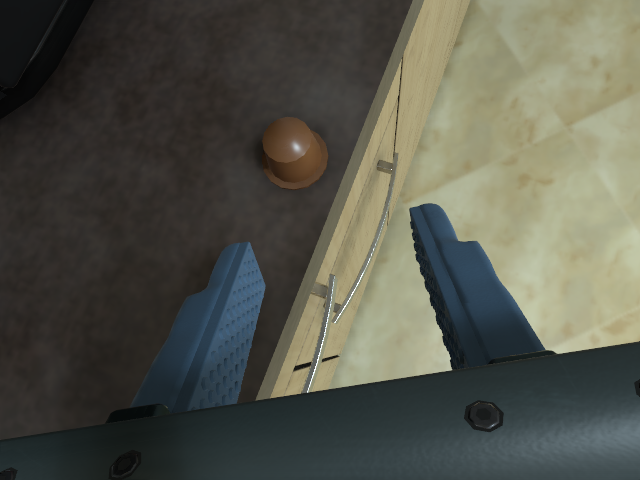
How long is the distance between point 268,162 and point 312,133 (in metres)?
0.031

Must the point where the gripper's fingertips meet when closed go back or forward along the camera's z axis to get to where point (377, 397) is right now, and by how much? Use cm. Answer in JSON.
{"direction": "back", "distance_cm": 9.1}

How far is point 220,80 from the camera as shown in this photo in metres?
0.256

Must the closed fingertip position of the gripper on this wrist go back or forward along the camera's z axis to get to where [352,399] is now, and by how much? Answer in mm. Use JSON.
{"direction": "back", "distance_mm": 90}

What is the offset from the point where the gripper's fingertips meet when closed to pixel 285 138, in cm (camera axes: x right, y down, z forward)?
(-2.2, -5.2, 5.8)

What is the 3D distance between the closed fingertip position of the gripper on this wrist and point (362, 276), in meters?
0.309

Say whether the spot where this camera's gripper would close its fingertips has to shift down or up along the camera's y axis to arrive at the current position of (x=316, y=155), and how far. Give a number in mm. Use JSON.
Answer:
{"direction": "up", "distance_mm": 47}

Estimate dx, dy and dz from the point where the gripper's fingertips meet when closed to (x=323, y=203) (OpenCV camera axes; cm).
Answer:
(-0.3, -2.2, 7.7)

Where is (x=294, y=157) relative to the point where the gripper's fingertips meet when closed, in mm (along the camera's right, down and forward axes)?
(-17, -44, 60)

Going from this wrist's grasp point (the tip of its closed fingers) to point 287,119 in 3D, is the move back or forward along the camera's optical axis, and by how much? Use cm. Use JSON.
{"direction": "forward", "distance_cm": 6.4}

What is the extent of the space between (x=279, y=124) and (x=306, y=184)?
0.116 ft

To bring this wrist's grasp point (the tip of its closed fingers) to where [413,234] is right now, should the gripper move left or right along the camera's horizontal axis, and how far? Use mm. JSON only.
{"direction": "right", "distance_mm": 25}

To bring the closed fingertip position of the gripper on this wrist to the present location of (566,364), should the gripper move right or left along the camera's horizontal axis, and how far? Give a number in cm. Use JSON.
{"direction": "right", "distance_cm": 2.9}

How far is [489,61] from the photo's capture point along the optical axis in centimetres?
118.3

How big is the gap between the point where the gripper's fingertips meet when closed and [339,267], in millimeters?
328

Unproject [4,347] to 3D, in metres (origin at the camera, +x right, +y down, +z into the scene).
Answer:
(-0.171, 0.058, 0.234)

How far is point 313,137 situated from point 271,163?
0.083 feet

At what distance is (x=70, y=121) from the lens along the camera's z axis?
263 mm

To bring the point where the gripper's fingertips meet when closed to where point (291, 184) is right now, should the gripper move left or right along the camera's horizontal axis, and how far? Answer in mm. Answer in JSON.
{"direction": "left", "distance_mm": 20}

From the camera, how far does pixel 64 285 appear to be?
23.8 centimetres
